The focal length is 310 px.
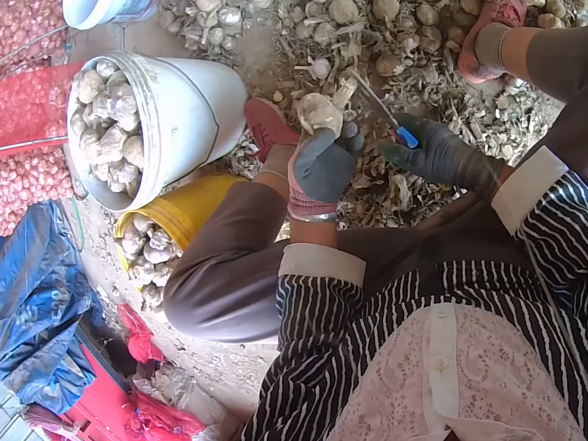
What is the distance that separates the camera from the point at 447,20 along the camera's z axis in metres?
0.46

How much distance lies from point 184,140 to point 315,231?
0.989 ft

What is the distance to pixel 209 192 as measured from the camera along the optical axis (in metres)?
0.69

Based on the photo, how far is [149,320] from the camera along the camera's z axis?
1442 millimetres

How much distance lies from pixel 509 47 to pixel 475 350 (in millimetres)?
443

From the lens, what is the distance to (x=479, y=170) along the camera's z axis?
0.29 meters

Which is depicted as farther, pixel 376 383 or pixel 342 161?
pixel 342 161

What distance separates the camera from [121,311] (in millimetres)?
1480

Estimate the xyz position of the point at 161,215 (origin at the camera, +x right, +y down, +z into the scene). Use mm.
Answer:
(-260, -9, 556)

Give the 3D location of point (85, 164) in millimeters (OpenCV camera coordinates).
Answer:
(-469, -116, 557)

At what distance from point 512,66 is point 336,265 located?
0.42 m

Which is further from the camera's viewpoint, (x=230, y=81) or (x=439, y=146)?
(x=230, y=81)

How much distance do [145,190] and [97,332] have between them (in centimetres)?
210.5

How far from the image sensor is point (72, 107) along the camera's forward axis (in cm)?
49.8

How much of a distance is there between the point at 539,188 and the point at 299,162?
0.28 metres

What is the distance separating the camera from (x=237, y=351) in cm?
122.8

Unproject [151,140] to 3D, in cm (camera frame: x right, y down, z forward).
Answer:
(-23.3, -12.4, 44.2)

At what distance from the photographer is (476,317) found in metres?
0.24

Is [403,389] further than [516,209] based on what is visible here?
No

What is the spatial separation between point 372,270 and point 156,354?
1.56m

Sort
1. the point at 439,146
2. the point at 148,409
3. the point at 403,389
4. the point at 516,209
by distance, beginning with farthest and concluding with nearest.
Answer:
the point at 148,409 > the point at 439,146 > the point at 516,209 > the point at 403,389

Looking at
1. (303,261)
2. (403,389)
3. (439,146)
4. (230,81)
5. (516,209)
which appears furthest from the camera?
(230,81)

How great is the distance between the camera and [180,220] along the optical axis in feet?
1.85
